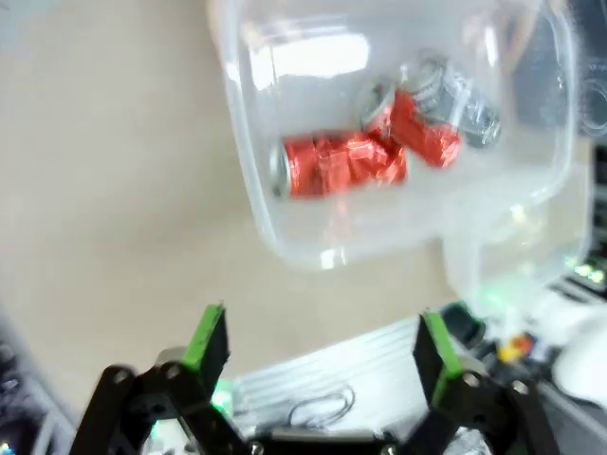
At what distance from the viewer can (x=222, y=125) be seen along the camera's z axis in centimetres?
39.4

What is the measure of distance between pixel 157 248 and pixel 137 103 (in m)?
0.183

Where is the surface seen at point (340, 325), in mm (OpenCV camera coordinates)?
(59, 146, 524)

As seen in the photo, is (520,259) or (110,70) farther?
(520,259)

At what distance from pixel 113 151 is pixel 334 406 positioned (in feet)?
2.370

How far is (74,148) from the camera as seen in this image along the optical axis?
349 millimetres

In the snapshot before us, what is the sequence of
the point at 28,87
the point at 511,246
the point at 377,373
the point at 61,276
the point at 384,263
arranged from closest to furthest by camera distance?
the point at 28,87 < the point at 61,276 < the point at 384,263 < the point at 511,246 < the point at 377,373

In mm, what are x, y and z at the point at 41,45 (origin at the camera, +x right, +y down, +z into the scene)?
(-331, -237, 294)

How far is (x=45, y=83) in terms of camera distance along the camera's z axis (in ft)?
1.025

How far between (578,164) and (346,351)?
68.5 centimetres

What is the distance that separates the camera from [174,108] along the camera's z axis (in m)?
0.372

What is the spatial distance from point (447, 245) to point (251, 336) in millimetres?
344

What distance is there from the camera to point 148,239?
16.04 inches

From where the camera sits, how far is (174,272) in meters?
0.428

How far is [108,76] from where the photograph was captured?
0.337m

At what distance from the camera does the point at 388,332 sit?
724 mm

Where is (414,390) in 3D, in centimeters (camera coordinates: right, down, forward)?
(30.1, 42.5, 82.8)

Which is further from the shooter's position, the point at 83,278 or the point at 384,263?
the point at 384,263

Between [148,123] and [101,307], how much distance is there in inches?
10.13

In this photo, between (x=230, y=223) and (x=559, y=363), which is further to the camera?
(x=559, y=363)

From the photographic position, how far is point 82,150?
1.158 feet

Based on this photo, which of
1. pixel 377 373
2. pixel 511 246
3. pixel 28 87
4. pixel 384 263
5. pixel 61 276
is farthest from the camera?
pixel 377 373

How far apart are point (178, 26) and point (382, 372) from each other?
802 mm
